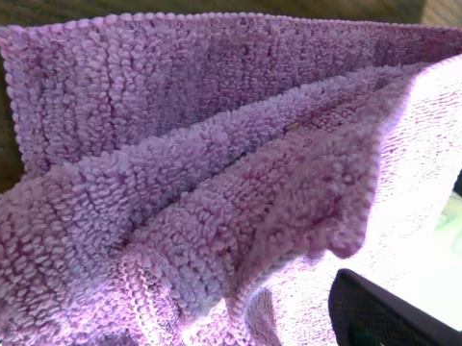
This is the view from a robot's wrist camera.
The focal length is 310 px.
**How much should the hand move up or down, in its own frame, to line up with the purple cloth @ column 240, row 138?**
41 millimetres up

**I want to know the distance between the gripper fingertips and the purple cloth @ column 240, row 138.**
approximately 47 millimetres

